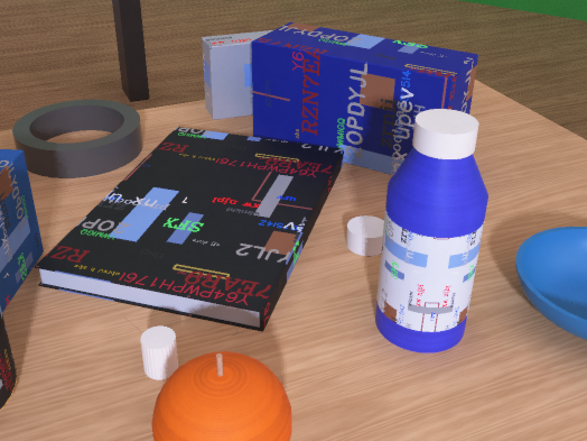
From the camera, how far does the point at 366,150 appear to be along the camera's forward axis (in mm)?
556

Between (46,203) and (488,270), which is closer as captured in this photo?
(488,270)

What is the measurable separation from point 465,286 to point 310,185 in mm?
172

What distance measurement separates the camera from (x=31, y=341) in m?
0.386

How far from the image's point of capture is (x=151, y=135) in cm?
61.2

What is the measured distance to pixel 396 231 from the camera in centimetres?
35.6

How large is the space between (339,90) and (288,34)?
0.075 meters

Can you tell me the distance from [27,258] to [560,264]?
1.085 feet

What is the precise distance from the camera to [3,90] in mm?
2512

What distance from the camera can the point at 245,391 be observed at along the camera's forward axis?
28.5 cm

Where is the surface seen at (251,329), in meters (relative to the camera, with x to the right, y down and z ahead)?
(-0.024, 0.061, 0.397)

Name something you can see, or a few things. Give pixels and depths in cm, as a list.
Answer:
- cap (159,352): 35.4 cm
- bottle (431,236): 34.4 cm
- box (353,90): 53.6 cm

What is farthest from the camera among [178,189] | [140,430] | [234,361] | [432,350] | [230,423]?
[178,189]

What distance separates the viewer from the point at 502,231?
19.20 inches

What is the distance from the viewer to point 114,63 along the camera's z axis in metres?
2.766

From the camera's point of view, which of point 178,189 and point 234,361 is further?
point 178,189

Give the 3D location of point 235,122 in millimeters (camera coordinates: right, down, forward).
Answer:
(-53, -89, 636)

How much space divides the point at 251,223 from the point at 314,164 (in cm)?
9.6
